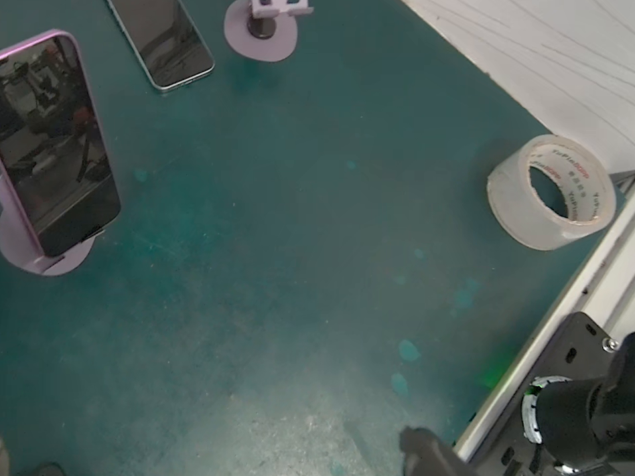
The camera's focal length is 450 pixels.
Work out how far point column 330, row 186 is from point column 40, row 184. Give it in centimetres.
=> roughly 27.3 centimetres
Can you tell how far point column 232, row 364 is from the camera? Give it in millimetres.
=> roughly 375 millimetres
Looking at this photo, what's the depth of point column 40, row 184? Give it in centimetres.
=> roughly 26.5 centimetres
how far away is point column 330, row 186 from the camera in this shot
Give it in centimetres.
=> roughly 45.9 centimetres
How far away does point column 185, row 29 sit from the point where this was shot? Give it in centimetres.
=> roughly 44.9 centimetres
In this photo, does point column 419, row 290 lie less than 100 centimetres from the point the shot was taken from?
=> yes
